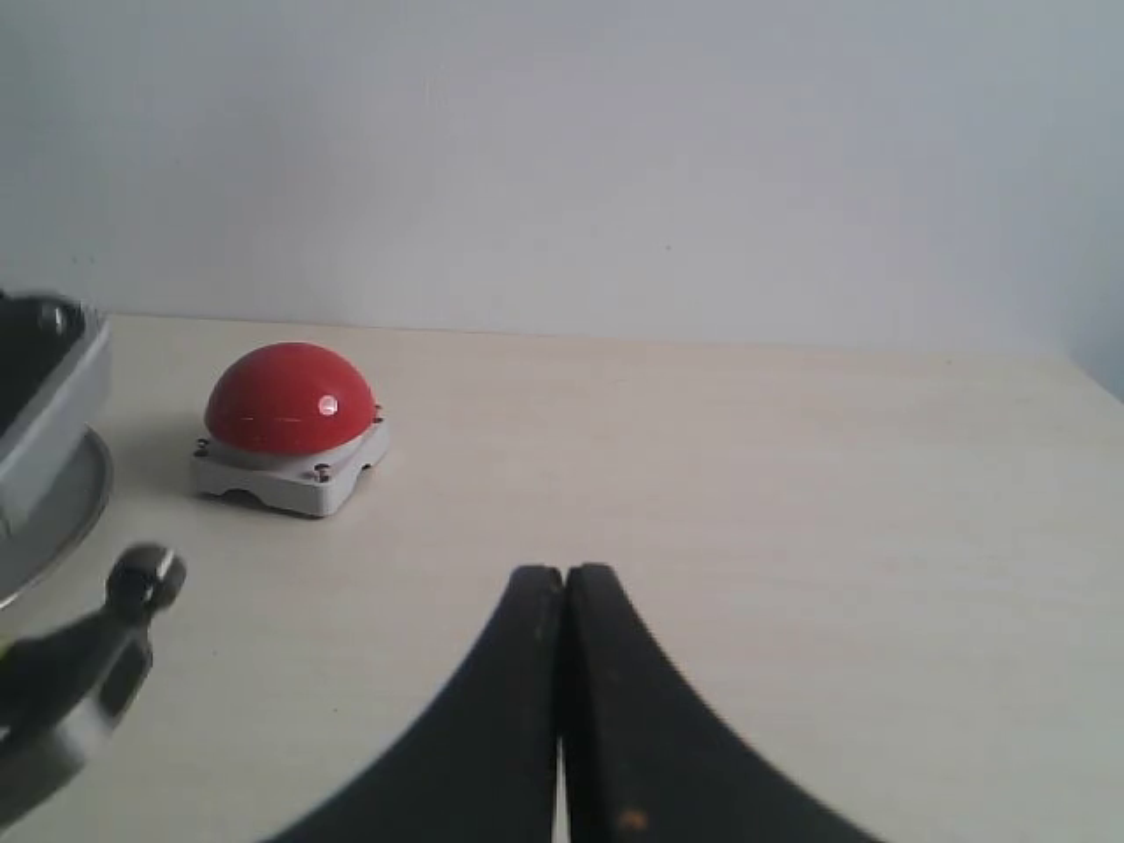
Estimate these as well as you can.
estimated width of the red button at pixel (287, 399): 84 millimeters
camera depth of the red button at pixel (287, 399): 456 millimeters
